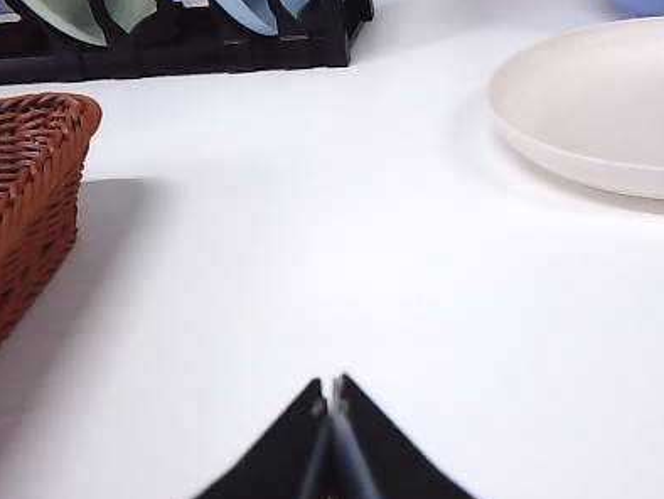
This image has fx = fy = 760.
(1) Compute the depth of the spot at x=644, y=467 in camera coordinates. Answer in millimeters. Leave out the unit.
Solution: 237
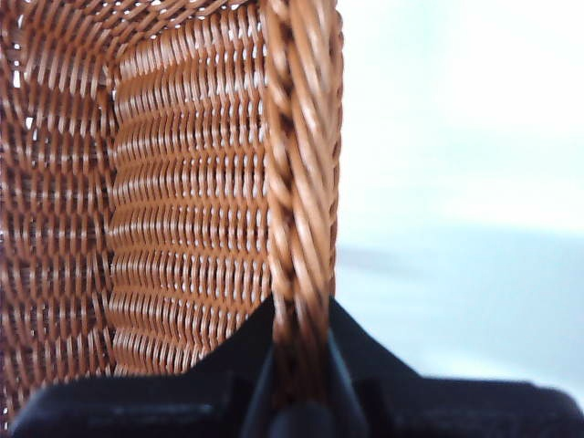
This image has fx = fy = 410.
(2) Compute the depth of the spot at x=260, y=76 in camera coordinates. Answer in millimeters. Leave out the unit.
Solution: 177
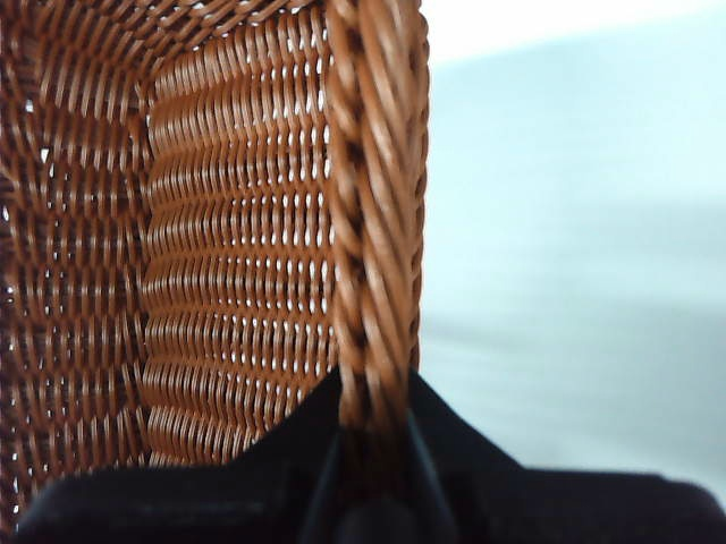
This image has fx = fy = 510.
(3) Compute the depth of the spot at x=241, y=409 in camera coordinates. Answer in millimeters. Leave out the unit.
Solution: 203
